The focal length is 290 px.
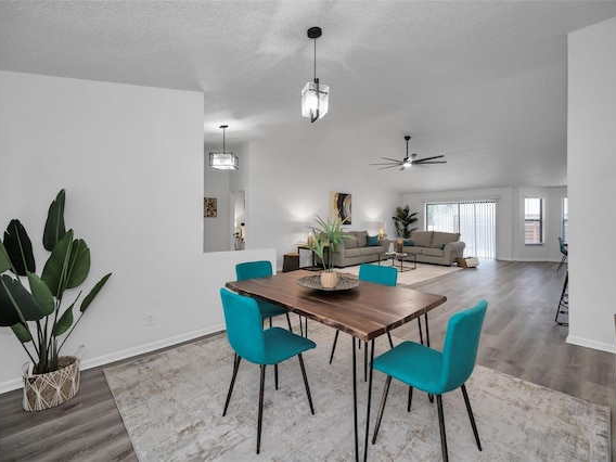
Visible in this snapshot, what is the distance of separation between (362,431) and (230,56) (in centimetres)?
296

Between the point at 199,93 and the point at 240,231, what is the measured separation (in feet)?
16.7

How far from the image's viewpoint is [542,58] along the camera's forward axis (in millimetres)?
2907

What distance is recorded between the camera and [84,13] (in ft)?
6.16

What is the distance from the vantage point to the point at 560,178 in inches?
291

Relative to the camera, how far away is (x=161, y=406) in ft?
6.50

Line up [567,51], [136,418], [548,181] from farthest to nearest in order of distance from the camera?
[548,181] → [567,51] → [136,418]

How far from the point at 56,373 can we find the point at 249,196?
4620mm

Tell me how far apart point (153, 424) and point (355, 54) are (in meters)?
3.15

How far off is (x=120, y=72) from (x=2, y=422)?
263 centimetres

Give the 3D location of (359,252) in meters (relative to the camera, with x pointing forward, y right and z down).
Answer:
(7.78, 1.39, 0.57)

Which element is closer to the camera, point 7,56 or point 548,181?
point 7,56

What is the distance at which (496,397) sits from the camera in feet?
6.48

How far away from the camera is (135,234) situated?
276cm

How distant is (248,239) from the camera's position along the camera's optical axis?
249 inches

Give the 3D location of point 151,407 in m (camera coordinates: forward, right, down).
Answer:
(1.97, -1.03, 1.17)

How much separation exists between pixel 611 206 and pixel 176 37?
3834mm

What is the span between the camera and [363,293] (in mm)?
1993

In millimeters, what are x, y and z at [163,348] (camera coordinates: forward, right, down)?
(2867, -1384, 1131)

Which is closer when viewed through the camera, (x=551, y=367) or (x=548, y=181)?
(x=551, y=367)

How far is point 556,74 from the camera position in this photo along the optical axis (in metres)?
3.43

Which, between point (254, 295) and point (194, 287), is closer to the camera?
point (254, 295)

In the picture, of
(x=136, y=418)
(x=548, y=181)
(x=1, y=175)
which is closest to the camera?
(x=136, y=418)
